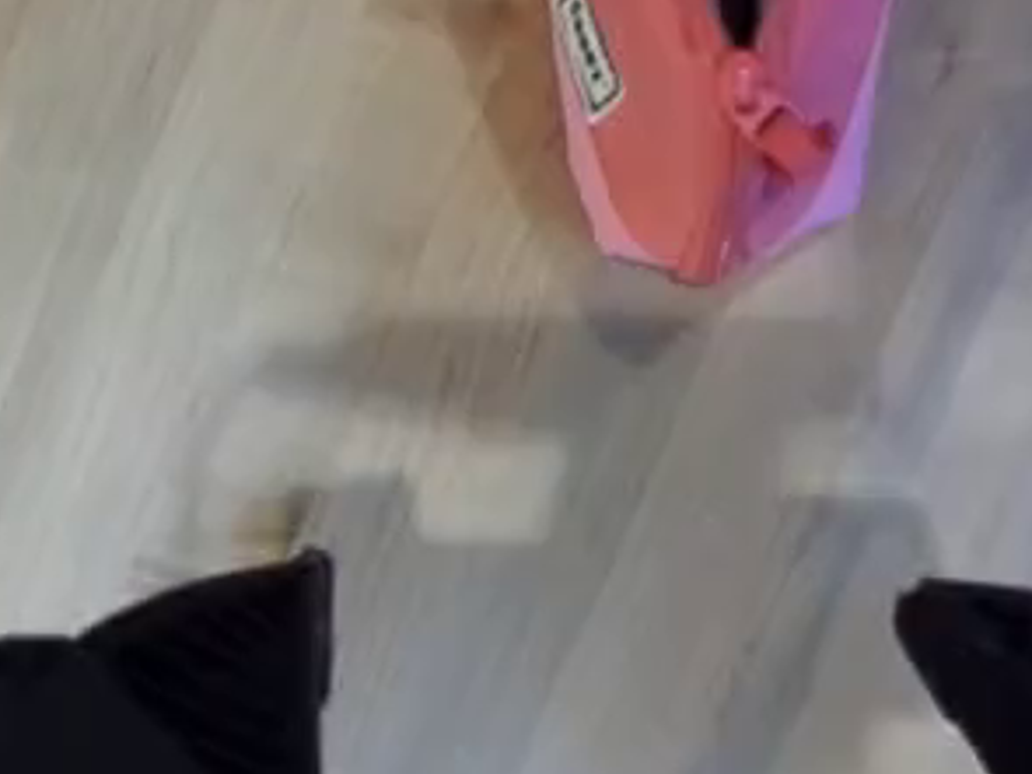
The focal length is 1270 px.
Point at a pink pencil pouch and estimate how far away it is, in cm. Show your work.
Pixel: (718, 124)
Edge pixels: (561, 66), (876, 66)
Apparent size = 876 - 561 = 315 px
Physical size ≈ 8.2 cm
Distance = focal length · physical size / apparent size = 1270 · 8.2 / 315 = 33.1 cm
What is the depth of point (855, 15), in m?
0.311
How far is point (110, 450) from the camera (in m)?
0.408
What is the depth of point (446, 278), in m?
0.391
